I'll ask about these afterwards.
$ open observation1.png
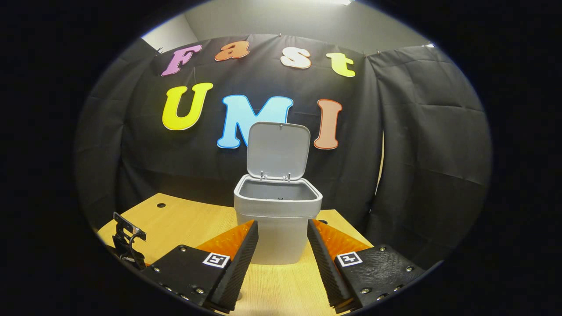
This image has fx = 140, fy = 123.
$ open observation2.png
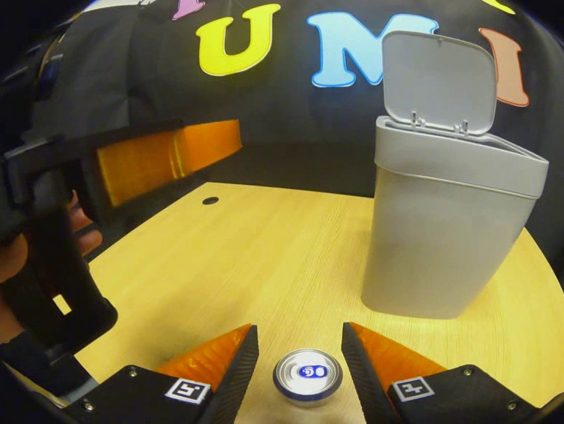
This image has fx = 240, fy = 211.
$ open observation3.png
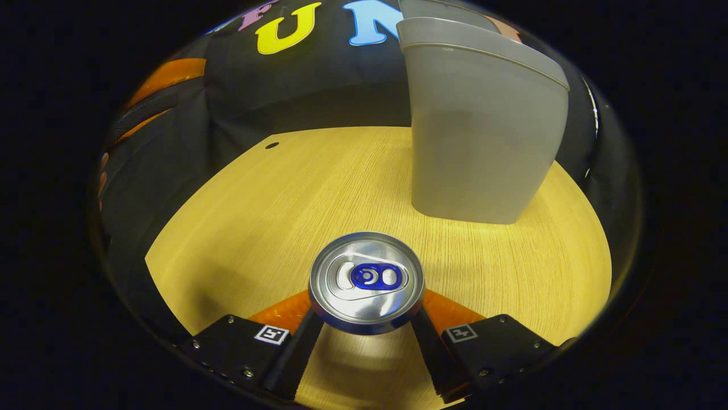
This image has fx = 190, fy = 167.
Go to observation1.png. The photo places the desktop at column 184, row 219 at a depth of 0.425 metres.
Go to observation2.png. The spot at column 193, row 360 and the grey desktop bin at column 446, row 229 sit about 0.236 metres from each other.
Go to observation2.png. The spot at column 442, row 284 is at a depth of 0.212 metres.
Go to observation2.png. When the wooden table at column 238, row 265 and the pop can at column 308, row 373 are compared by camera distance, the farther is the wooden table.
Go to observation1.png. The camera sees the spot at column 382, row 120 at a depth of 0.651 metres.
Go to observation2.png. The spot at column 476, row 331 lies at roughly 0.195 metres from the camera.
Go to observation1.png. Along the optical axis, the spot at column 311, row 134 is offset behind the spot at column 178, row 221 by 0.294 metres.
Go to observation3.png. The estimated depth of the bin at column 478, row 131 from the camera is 0.122 metres.
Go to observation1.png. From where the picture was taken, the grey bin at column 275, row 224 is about 0.262 metres away.
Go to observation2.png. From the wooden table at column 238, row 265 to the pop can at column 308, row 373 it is 0.284 metres.
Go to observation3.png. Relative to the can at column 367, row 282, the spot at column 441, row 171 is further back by 0.075 metres.
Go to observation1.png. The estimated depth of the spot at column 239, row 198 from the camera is 0.256 metres.
